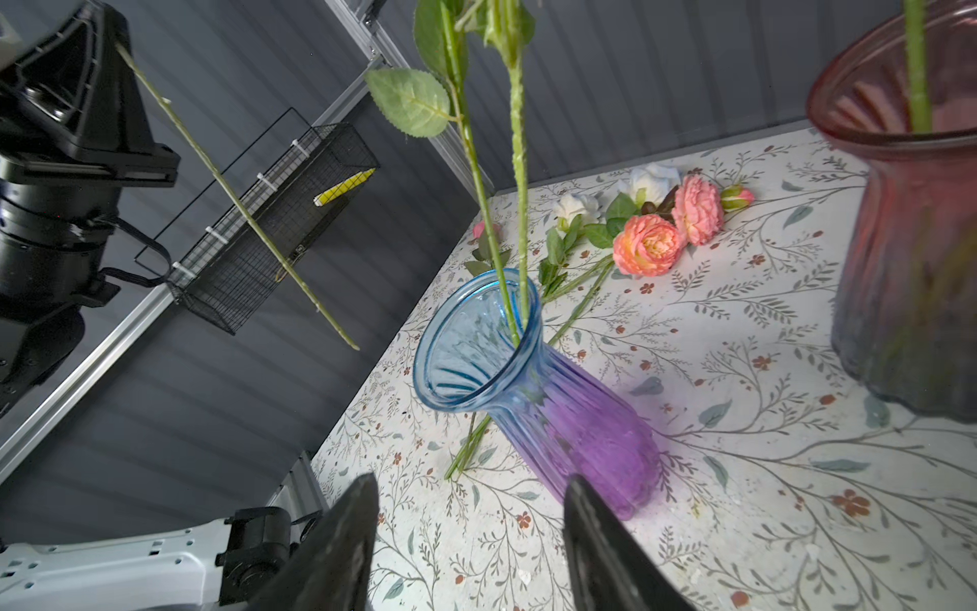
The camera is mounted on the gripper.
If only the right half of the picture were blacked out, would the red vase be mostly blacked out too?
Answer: yes
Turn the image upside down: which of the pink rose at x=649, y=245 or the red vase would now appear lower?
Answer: the red vase
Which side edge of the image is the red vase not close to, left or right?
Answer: left
